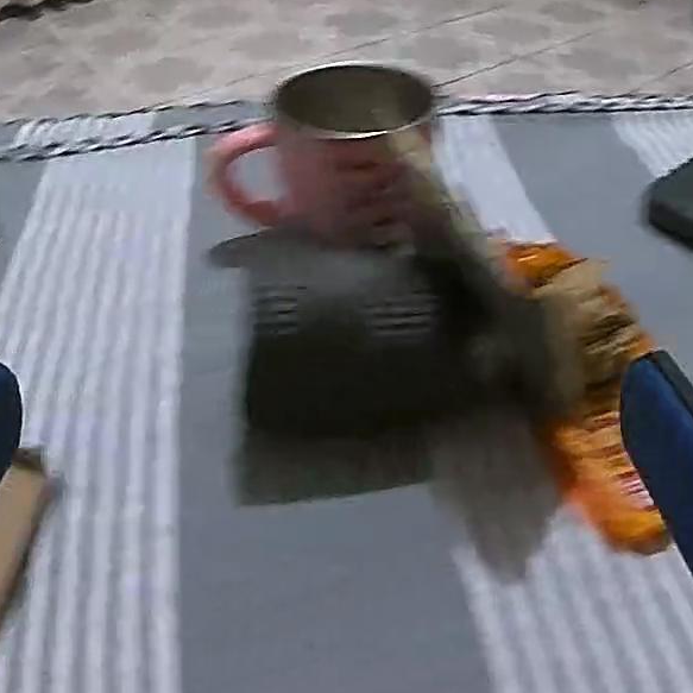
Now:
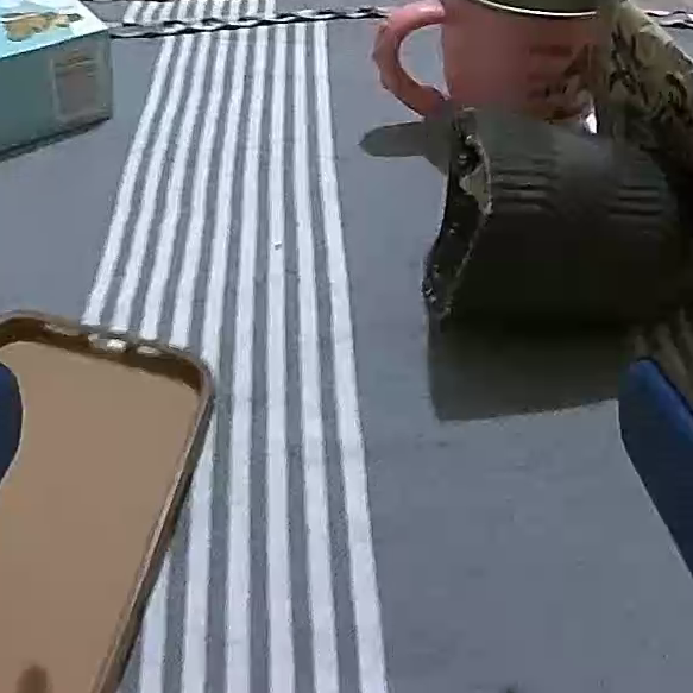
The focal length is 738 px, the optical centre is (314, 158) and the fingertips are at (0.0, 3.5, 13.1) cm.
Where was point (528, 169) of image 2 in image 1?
[283, 295]
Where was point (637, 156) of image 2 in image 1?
[415, 271]
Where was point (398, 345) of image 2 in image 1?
[215, 441]
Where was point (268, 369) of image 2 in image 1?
[102, 463]
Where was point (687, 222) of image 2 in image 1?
[458, 332]
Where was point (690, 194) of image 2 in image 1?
[462, 306]
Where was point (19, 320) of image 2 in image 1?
out of view
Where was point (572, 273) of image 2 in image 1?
[338, 380]
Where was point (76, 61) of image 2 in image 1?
out of view
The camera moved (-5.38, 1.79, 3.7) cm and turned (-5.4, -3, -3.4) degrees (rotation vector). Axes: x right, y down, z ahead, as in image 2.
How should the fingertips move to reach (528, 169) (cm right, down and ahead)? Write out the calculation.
Match in image 1: (283, 295)
Lens distortion: small
With the camera's turn undone = (283, 295) rotated by (5.4, 3, 3.4) degrees = (316, 223)
Disparity in x = 316 - 528 = -212 px
Pixels from centre = 316 - 314 = 2 px
Depth = (focal length × move right - pixels from centre × move ahead) / disparity = (738 × (-5.38) - 2 × 3.7) / (-212) = (-3970.44 - 7.4) / (-212) = -3977.84 / (-212) = 18.8 cm
Right of the camera = (x - centre x) × depth / focal length = (528 - 314) × 18.8 / 738 = 5.5 cm
Down from the camera = (y - centre y) × depth / focal length = (169 - 158) × 18.8 / 738 = 0.3 cm
From the fingertips = (right, down, depth) - fingertips = (5.5, 0.3, 18.8) - (0.0, 3.5, 13.1) = (5.5, -3.2, 5.7) cm
Would closing now pinch that exact spot? no
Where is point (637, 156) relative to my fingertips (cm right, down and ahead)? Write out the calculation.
Match in image 1: (415, 271)
Lens distortion: too large to triangulate
Depth ≈ 19.9 cm
Right of the camera ≈ 9.3 cm
Down from the camera ≈ -0.1 cm
From the fingertips = (right, down, depth) - fingertips = (9.3, -0.1, 19.9) - (0.0, 3.5, 13.1) = (9.3, -3.6, 6.8) cm
Would closing now pinch that exact spot? no
